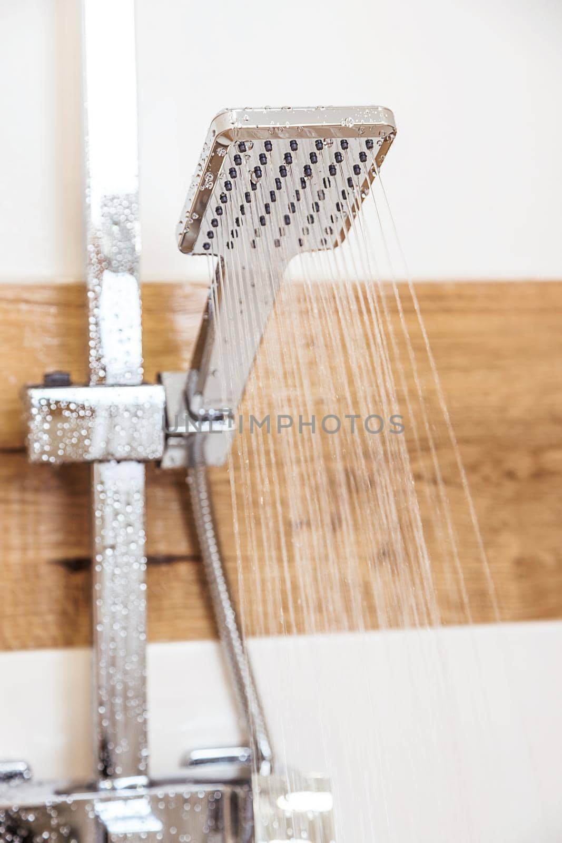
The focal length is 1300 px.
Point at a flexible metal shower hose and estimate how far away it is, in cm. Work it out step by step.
Position in the image: (227, 618)
Edges: (195, 456), (265, 772)
Span in pixels = √((265 - 195)² + (772 - 456)²) = 324 px
True span ≈ 20.7 cm
Distance from the camera = focal length × true span / span in pixels = 1300 × 20.7 / 324 = 83.1 cm
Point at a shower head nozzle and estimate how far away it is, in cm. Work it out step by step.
Position in the image: (268, 227)
Edges: (205, 457), (318, 108)
Span in pixels = √((318 - 205)² + (457 - 108)²) = 367 px
True span ≈ 19.2 cm
Distance from the camera = focal length × true span / span in pixels = 1300 × 19.2 / 367 = 68.0 cm
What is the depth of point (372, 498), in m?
0.86
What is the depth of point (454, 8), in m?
0.94
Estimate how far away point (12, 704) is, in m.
0.82
